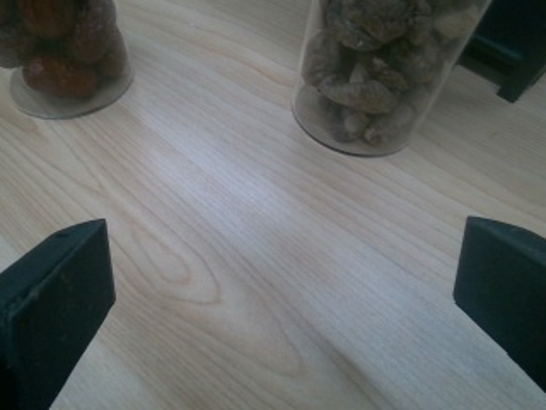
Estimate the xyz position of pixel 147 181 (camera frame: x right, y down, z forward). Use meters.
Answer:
(-0.076, -0.014, 0.220)

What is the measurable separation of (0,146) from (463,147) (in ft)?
1.016

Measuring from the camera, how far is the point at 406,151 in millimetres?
261

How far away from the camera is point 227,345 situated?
0.172 m

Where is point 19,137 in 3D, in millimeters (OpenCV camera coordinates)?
(-164, -44, 229)

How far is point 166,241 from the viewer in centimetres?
19.9

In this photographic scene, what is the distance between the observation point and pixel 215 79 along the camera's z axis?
28.4 cm

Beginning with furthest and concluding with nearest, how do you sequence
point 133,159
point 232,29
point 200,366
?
point 232,29 → point 133,159 → point 200,366

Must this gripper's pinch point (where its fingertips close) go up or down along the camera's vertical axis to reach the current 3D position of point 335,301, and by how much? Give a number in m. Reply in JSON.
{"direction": "down", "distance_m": 0.043}

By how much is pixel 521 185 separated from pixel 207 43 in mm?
258

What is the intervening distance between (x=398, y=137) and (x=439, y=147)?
0.041 meters

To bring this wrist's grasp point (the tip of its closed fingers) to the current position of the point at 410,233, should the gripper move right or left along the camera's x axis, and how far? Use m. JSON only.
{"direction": "right", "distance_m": 0.078}

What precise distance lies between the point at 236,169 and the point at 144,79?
0.112m

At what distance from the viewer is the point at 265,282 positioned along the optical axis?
0.193 meters

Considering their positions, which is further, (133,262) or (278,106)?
(278,106)

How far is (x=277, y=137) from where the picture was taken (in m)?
0.255

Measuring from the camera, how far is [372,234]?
0.218m

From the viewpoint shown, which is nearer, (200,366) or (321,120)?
(200,366)

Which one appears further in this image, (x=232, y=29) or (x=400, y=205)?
(x=232, y=29)

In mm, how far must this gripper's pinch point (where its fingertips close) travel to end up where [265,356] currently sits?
87

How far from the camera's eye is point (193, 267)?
0.193 meters

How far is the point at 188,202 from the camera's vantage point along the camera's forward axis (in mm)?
215

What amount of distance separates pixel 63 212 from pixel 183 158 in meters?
0.077

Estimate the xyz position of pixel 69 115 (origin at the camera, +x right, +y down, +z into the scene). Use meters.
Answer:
(-0.139, -0.061, 0.243)

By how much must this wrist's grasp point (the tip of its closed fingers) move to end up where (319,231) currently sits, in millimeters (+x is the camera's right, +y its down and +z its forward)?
(25, 9, 102)

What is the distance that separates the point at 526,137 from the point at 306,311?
219 millimetres

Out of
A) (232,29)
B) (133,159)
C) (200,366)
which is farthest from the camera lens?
(232,29)
